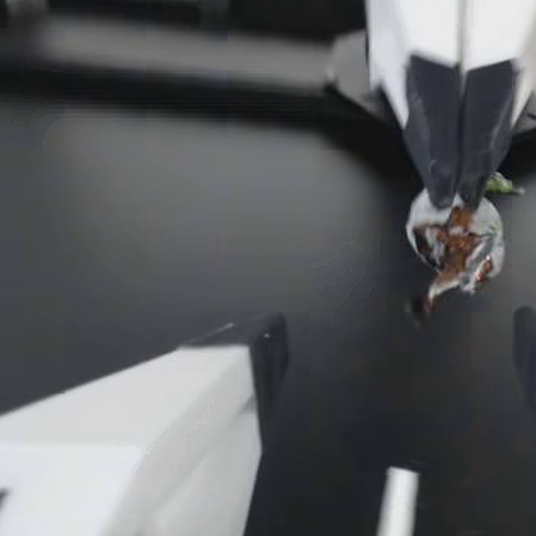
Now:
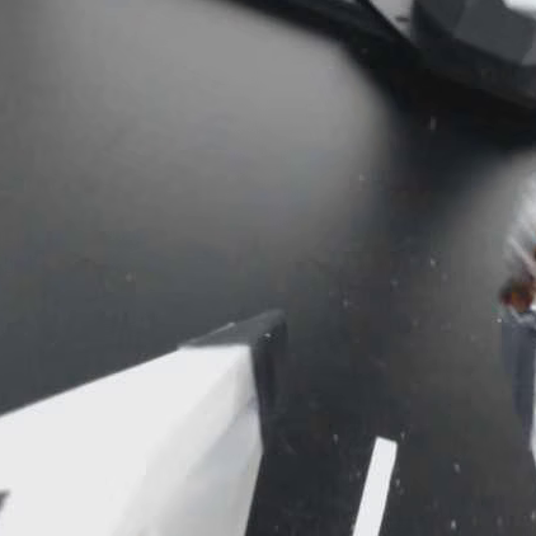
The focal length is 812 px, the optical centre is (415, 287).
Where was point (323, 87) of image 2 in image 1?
[307, 172]
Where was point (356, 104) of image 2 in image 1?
[339, 181]
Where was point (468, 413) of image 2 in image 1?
[478, 432]
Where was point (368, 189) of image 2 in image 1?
[361, 254]
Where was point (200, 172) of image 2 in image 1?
[208, 271]
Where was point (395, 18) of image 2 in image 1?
[362, 98]
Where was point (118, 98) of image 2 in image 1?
[129, 224]
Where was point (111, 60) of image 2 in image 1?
[118, 193]
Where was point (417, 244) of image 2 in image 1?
[411, 292]
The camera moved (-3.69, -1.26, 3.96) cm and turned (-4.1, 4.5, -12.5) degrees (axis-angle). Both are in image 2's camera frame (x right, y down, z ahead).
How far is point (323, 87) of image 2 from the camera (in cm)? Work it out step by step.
In image 1: (307, 172)
Lens distortion: small
Corrected for the turn = (307, 172) rotated by (4.1, -4.5, 12.5) degrees = (275, 82)
Parallax in x = 275 - 323 = -48 px
Pixels from centre = 275 - 415 = -140 px
Depth = (focal length × move right - pixels from centre × move ahead) / parallax = (812 × (-3.69) - (-140) × 3.96) / (-48) = (-2996.28 - (-554.4)) / (-48) = -2441.88 / (-48) = 50.9 cm
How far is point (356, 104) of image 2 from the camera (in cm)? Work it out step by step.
In image 1: (339, 181)
Lens distortion: small
Corrected for the turn = (339, 181) rotated by (4.1, -4.5, 12.5) degrees = (305, 99)
Parallax in x = 305 - 356 = -51 px
Pixels from centre = 305 - 415 = -110 px
Depth = (focal length × move right - pixels from centre × move ahead) / parallax = (812 × (-3.69) - (-110) × 3.96) / (-51) = (-2996.28 - (-435.6)) / (-51) = -2560.68 / (-51) = 50.2 cm
